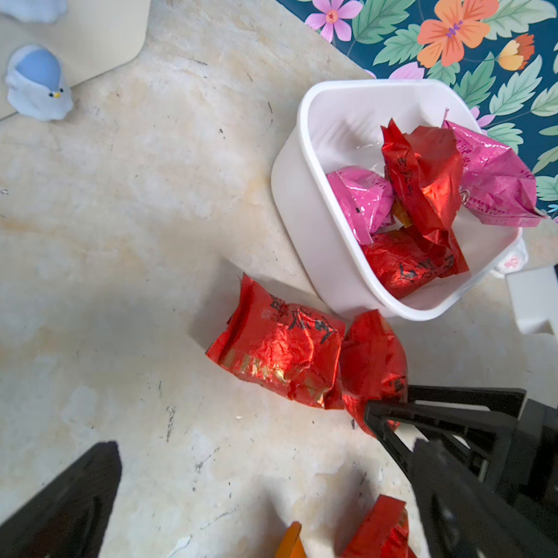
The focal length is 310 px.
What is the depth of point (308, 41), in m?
0.333
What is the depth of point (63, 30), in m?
0.158
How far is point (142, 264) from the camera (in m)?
0.186
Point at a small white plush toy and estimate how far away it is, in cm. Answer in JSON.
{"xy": [39, 96], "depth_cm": 15.5}
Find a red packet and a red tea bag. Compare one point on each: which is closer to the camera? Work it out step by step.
Red packet: at (278, 347), depth ≈ 17.7 cm
Red tea bag: at (405, 258), depth ≈ 24.3 cm
Comparison: 17.7 < 24.3
Answer: red packet
